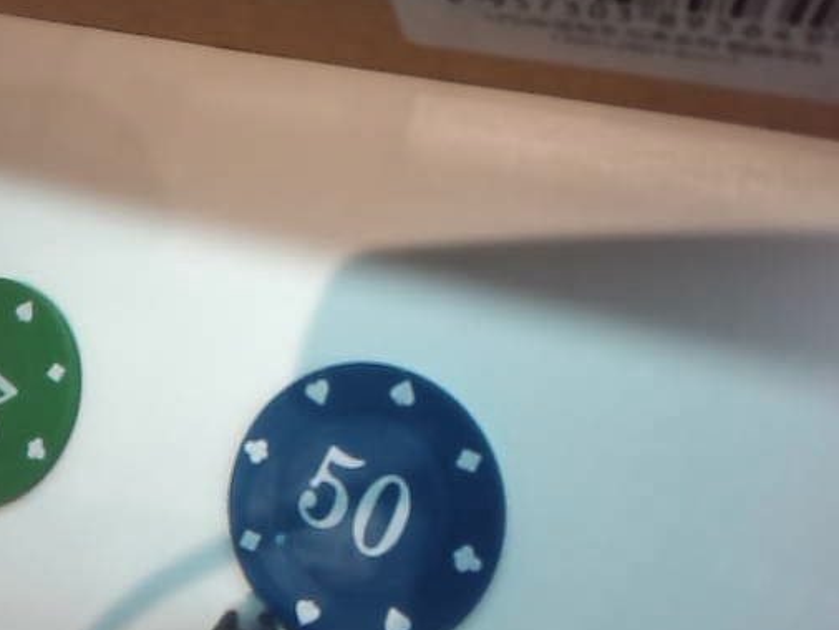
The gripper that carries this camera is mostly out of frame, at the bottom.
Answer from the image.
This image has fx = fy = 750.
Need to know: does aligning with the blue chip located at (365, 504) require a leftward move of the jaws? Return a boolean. False
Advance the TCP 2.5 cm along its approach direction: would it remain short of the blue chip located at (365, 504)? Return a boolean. False
